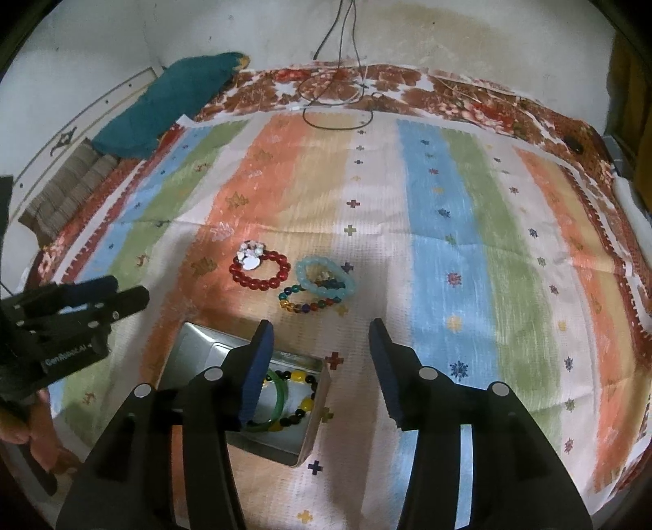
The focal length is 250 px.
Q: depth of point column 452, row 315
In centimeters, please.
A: 25.8 cm
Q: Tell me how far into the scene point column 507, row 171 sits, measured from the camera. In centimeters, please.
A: 41.4 cm
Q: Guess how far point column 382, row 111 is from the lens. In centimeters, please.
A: 55.8 cm
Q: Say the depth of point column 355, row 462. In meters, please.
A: 0.179 m
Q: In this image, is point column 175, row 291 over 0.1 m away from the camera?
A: Yes
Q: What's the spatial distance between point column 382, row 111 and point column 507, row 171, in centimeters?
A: 35.2 cm
